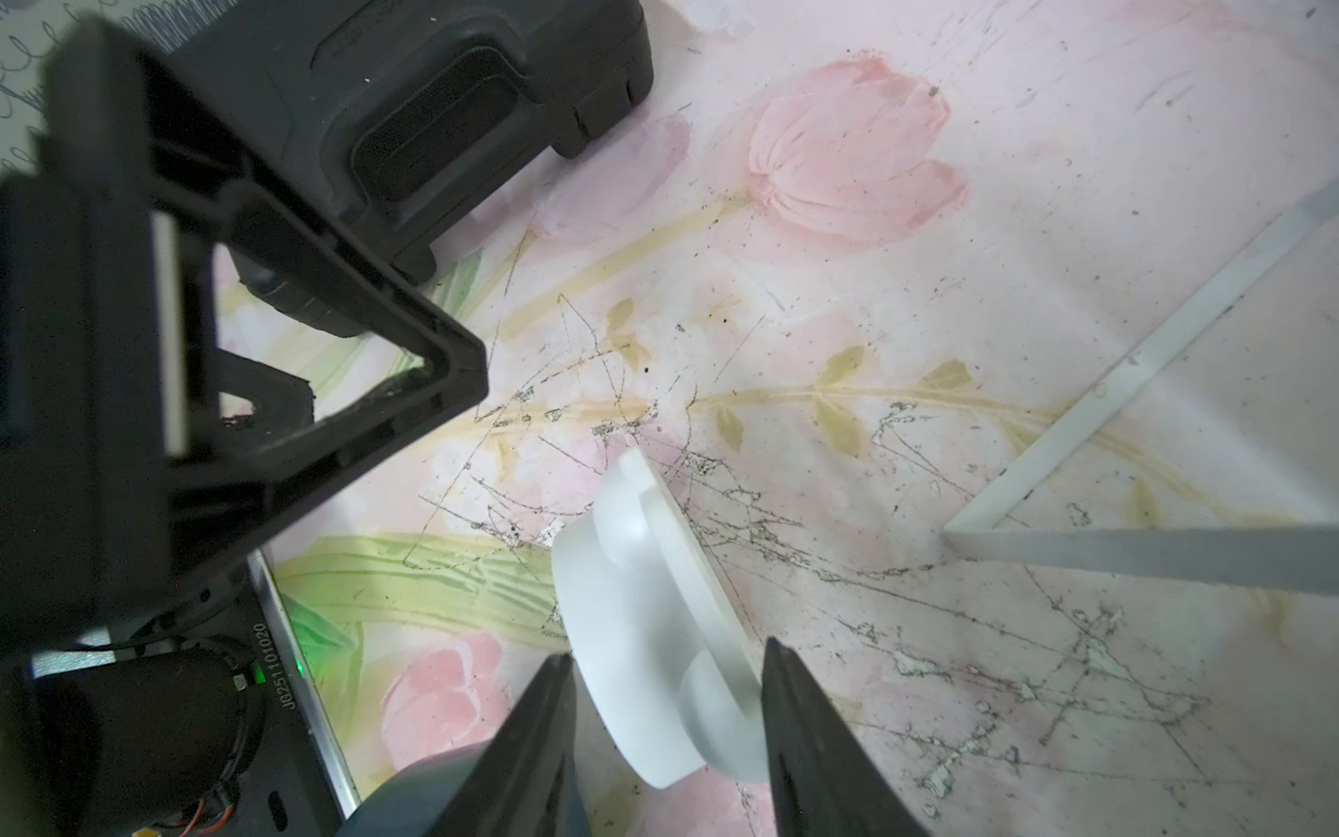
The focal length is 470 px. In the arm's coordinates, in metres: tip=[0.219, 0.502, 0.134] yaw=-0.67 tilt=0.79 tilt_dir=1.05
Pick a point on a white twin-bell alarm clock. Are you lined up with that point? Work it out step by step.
White twin-bell alarm clock: at (644, 616)
Where the gripper would land, going straight down: (679, 657)
Offset right in the image ≈ -0.009 m
Offset up in the image ≈ 0.008 m
Image right, in the arm's axes = (cos(yaw), sin(yaw)) = (cos(-0.67), sin(-0.67)) = (0.784, -0.621)
Image up, in the arm's axes = (-sin(yaw), cos(yaw)) = (0.621, 0.784)
Move = offset right * image right + offset up * image up = -0.009 * (0.784, -0.621) + 0.008 * (0.621, 0.784) = (-0.002, 0.012) m
Target = tip + move = (0.219, 0.502) + (-0.002, 0.012) = (0.217, 0.514) m
Length of the move = sqrt((-0.002)^2 + 0.012^2) = 0.012 m
Lined up (within 0.02 m)? 0.012 < 0.02, so yes
